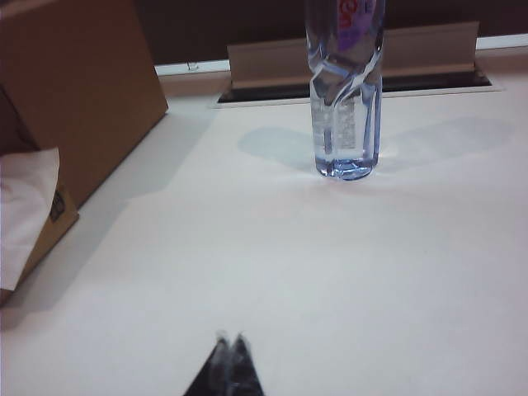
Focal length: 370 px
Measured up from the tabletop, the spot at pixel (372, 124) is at 5.3 cm.
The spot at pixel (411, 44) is 3.3 cm above the tabletop.
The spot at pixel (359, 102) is 7.7 cm above the tabletop.
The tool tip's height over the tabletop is 12.7 cm.
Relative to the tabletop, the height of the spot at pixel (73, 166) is 4.2 cm.
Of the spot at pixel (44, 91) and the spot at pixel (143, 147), the spot at pixel (143, 147) is lower.
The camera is 21.2 cm above the tabletop.
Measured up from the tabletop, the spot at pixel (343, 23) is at 14.1 cm.
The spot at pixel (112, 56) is 10.7 cm above the tabletop.
